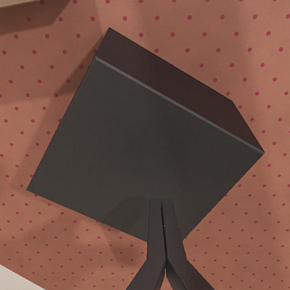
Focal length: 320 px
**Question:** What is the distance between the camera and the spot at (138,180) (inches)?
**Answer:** approx. 5.6 in

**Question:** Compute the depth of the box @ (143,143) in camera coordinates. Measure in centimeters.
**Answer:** approx. 13.2 cm

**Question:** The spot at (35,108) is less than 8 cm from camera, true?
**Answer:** no

